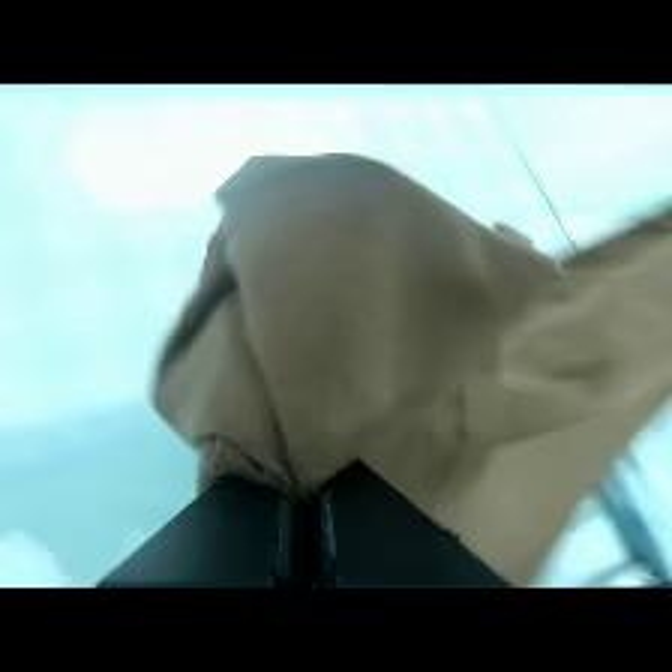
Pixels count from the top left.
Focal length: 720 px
The z-distance from the camera to the spot at (x=511, y=106) is 102.1 centimetres.
Of the spot at (x=163, y=253) and the spot at (x=64, y=382), the camera is farther from the spot at (x=163, y=253).
Between the spot at (x=136, y=133) and the spot at (x=490, y=199), the object deeper in the scene is the spot at (x=490, y=199).
